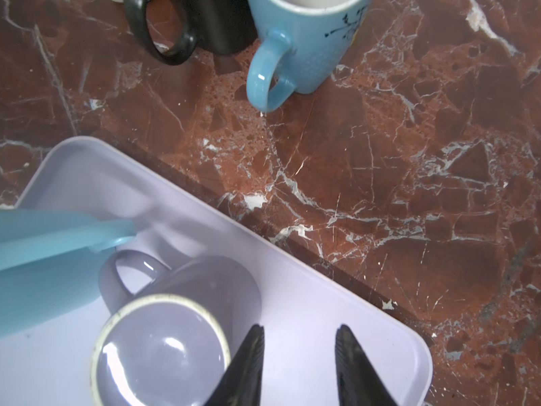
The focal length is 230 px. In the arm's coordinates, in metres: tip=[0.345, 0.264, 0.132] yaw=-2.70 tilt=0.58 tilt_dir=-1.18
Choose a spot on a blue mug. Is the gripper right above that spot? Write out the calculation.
Blue mug: pixel (306, 30)
Where the gripper would land: (290, 278)
Offset right in the picture ≈ 0.008 m
Offset up in the picture ≈ 0.149 m
Picture right, in the arm's axes = (cos(yaw), sin(yaw)) = (cos(-2.70), sin(-2.70)) = (-0.904, -0.427)
Picture up, in the arm's axes = (-sin(yaw), cos(yaw)) = (0.427, -0.904)
Move = offset right · picture right + offset up · picture up = 0.008 · (-0.904, -0.427) + 0.149 · (0.427, -0.904) = (0.056, -0.138) m
Target = tip + move = (0.345, 0.264) + (0.056, -0.138) = (0.401, 0.126) m
Length of the move = √(0.056² + (-0.138)²) = 0.149 m
Lined up (within 0.02 m)? 0.149 ≥ 0.02, so no
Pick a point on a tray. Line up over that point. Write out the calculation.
Tray: pixel (36, 364)
Where the gripper would land: (290, 278)
Offset right in the picture ≈ -0.219 m
Offset up in the picture ≈ -0.066 m
Picture right, in the arm's axes = (cos(yaw), sin(yaw)) = (cos(-2.70), sin(-2.70)) = (-0.904, -0.427)
Picture up, in the arm's axes = (-sin(yaw), cos(yaw)) = (0.427, -0.904)
Move = offset right · picture right + offset up · picture up = -0.219 · (-0.904, -0.427) + (-0.066) · (0.427, -0.904) = (0.170, 0.153) m
Target = tip + move = (0.345, 0.264) + (0.170, 0.153) = (0.515, 0.417) m
Length of the move = √(0.170² + 0.153²) = 0.229 m
Lined up before the move (within 0.02 m)? 0.229 ≥ 0.02, so no
